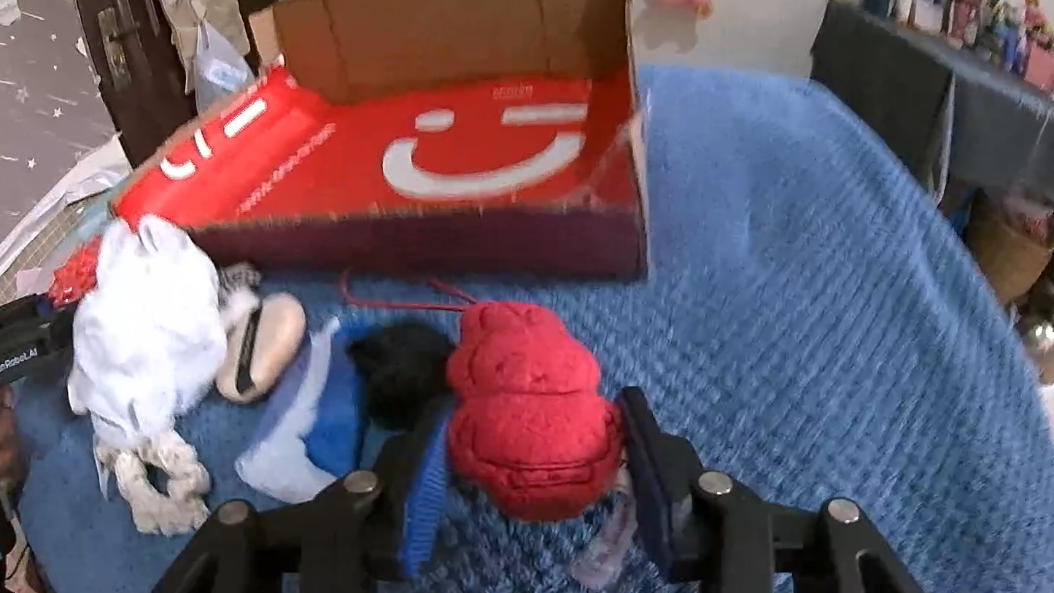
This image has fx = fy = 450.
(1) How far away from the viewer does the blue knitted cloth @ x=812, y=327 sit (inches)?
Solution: approximately 5.8 in
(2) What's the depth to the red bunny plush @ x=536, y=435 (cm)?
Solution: approximately 9.8 cm
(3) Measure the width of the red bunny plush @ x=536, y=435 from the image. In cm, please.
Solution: approximately 4.0 cm
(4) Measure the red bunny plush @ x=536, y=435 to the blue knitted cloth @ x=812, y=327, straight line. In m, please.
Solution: approximately 0.119 m
